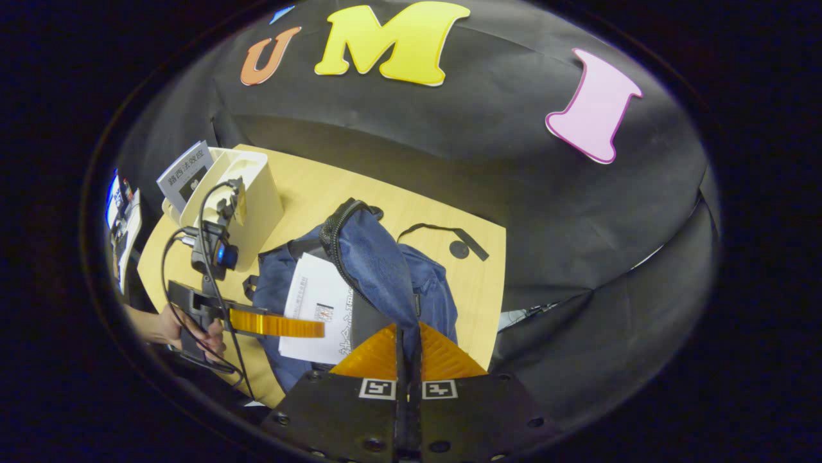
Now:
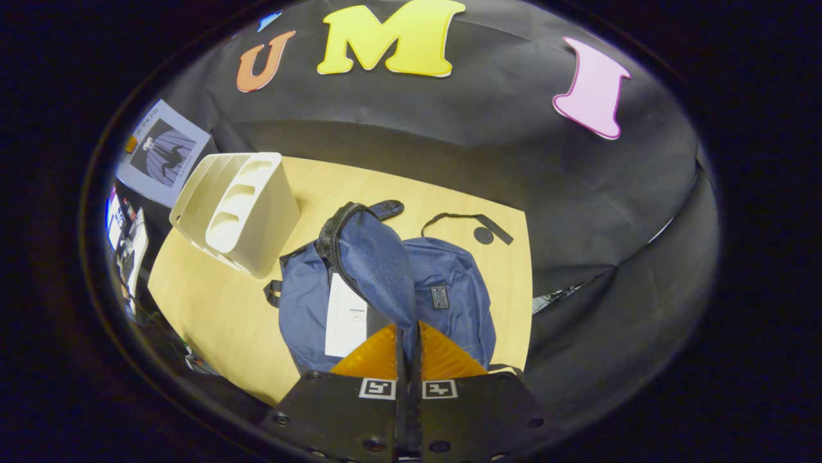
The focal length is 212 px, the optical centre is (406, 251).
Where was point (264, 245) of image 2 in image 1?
[246, 240]
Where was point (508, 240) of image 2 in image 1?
[484, 257]
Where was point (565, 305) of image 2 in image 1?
[540, 320]
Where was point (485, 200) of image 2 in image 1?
[467, 213]
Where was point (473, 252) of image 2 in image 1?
[446, 265]
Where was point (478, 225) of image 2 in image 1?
[455, 238]
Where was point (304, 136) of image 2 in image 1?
[297, 135]
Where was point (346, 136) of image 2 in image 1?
[336, 139]
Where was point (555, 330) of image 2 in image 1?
[527, 345]
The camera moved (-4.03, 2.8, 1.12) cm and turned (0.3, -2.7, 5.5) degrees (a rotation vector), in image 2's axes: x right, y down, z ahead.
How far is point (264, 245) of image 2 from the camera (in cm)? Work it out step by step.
In image 1: (246, 240)
Lens distortion: too large to triangulate
Depth by eye ≈ 36.8 cm
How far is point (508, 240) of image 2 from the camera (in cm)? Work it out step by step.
In image 1: (484, 257)
Lens distortion: too large to triangulate
Depth by eye ≈ 51.4 cm
